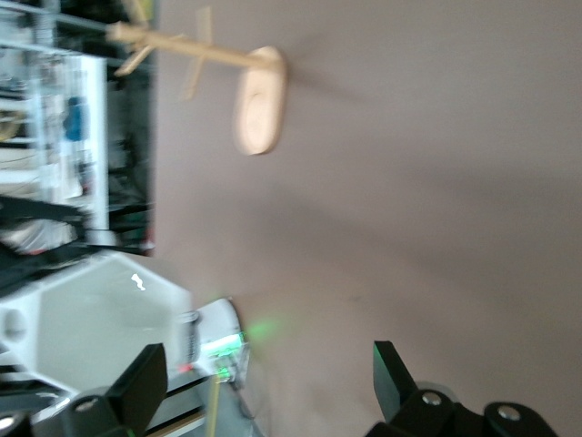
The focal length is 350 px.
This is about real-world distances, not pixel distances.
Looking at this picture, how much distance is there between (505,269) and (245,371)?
752 millimetres

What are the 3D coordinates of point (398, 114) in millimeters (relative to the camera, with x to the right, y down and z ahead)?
(153, -154, 510)

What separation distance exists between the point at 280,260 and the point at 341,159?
283mm

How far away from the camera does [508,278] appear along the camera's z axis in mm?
409

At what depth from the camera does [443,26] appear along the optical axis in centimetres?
44.7

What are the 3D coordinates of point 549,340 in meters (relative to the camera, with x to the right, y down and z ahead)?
(0.279, 0.132, 0.380)

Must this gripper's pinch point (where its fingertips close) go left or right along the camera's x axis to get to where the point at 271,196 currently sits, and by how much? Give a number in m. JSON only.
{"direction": "left", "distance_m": 0.038}

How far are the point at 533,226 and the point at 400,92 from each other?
252 millimetres

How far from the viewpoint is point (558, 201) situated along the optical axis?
363 millimetres

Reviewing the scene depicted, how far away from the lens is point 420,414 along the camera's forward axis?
0.097 meters

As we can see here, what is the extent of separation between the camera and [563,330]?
1.211 feet

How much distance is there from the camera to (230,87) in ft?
2.928

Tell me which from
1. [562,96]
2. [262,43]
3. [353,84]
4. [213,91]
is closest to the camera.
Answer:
[562,96]

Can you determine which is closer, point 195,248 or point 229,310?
point 229,310

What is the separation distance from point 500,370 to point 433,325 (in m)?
0.095

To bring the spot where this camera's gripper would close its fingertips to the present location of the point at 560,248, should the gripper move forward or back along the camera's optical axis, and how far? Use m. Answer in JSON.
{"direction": "forward", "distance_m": 0.201}

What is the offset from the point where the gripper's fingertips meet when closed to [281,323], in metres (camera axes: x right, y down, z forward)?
(-0.016, 0.176, 0.637)

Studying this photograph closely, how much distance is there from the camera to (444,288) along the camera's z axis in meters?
0.477

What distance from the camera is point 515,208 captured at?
398mm

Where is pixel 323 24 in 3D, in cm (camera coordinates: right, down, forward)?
(5.3, -34.4, 61.5)

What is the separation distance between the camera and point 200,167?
107.3 centimetres

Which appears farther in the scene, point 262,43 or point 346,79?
point 262,43

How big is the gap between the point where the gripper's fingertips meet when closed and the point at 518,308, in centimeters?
36.3

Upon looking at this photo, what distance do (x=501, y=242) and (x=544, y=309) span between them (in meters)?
0.083

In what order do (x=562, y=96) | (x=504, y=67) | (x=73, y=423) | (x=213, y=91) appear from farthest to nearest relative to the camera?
(x=213, y=91) → (x=504, y=67) → (x=562, y=96) → (x=73, y=423)

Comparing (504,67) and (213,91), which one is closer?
(504,67)

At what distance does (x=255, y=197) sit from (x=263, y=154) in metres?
0.106
